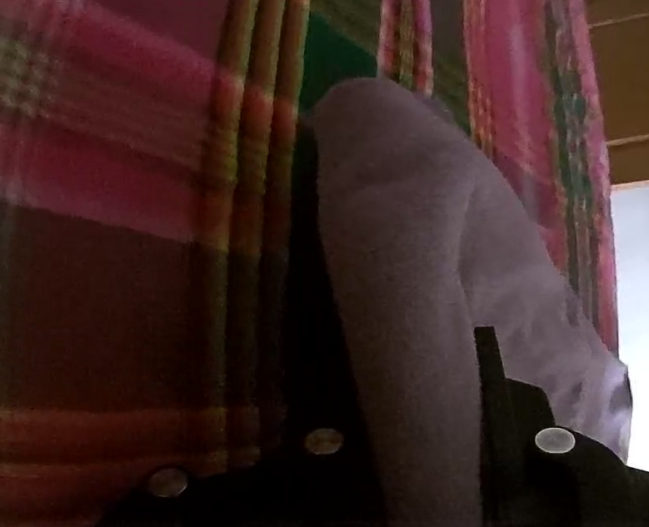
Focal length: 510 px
1. What's the range from the camera to the point at (601, 323) in centimeters? Answer in a sentence.
The distance between the lens and the point at (601, 323) is 41.2 cm.
2. The point at (646, 266): less than 55 cm from camera?
No
3. Of the point at (73, 109) and the point at (471, 77), which has the smaller depth? Answer in a sentence.
Between the point at (73, 109) and the point at (471, 77), the one closer to the camera is the point at (73, 109).
4. What's the range from the camera to the point at (233, 465) in centimeters? Answer in a sentence.
From the look of it, the point at (233, 465) is 11.1 cm from the camera.
5. So which is further, the point at (224, 317) or the point at (38, 345)? Answer in a sentence.
Of the point at (224, 317) and the point at (38, 345), the one farther from the camera is the point at (224, 317).
